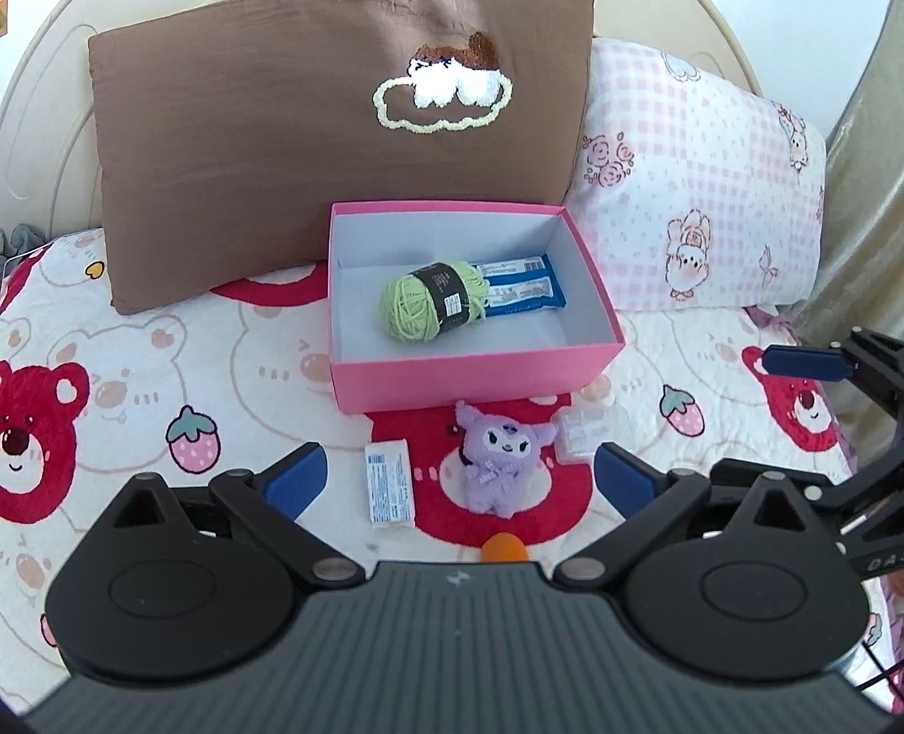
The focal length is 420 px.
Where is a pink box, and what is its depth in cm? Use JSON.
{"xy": [557, 350], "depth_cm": 38.0}
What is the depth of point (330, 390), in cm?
43.9
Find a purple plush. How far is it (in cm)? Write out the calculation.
Location: (500, 449)
Edge pixels: (482, 513), (506, 417)
Span in pixels = √((506 − 482)² + (513 − 417)²) = 99 px
True span ≈ 9.8 cm
Distance = focal length × true span / span in pixels = 420 × 9.8 / 99 = 41.6 cm
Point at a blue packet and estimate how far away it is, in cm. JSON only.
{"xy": [525, 284], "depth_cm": 52.5}
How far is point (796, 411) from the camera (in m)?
0.513
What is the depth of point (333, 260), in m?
0.404
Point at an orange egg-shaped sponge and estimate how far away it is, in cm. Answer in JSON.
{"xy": [503, 549], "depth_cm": 34.6}
